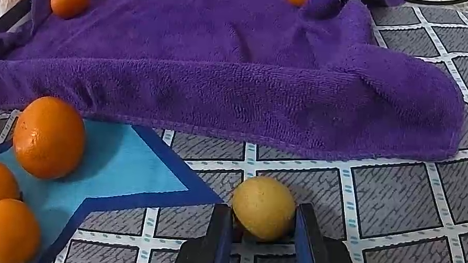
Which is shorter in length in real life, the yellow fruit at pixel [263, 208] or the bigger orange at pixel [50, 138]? the yellow fruit
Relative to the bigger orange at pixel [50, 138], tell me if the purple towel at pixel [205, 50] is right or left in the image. right
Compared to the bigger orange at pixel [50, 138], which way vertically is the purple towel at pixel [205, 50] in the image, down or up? up
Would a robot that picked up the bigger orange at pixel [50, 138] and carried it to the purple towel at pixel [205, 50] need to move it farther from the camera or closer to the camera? farther
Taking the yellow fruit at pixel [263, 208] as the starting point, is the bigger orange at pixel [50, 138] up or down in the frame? up
